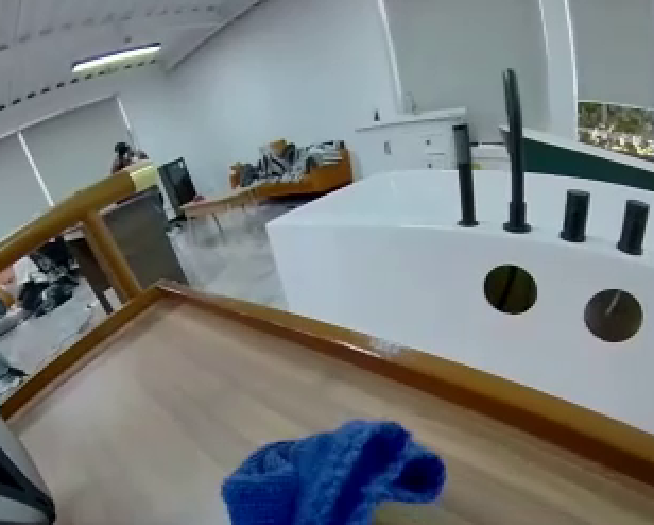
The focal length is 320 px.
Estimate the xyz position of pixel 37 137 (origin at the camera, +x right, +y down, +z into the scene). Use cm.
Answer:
(-416.5, -225.2, 394.7)

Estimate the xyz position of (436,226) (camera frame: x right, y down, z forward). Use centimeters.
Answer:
(23.0, -8.2, 70.0)

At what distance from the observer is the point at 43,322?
9.031 ft

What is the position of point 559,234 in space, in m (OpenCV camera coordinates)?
(0.427, -0.076, 0.563)

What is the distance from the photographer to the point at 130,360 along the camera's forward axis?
0.819ft

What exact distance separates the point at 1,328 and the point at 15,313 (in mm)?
280

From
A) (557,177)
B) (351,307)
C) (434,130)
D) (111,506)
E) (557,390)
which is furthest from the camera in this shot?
(434,130)

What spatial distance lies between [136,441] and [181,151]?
633.3 centimetres

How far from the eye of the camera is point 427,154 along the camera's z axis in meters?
3.186

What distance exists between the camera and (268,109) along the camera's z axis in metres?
4.580

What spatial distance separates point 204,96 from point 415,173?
495.1 cm

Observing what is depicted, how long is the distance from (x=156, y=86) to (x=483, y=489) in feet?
21.401

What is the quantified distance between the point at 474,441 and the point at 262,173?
4.736m

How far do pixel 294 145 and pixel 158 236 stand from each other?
3.014 m

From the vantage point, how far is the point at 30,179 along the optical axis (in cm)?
391.9

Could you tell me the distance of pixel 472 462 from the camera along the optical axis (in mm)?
114

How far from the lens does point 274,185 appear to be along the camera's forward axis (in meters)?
4.264

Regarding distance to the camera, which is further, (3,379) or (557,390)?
(3,379)

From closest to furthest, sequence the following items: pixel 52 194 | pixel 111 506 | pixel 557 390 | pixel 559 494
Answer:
pixel 559 494 < pixel 111 506 < pixel 557 390 < pixel 52 194

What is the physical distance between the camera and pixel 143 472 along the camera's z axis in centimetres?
13.7

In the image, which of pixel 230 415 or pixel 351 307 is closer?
pixel 230 415

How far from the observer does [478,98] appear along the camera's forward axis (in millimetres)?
3228

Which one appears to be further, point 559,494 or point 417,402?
point 417,402
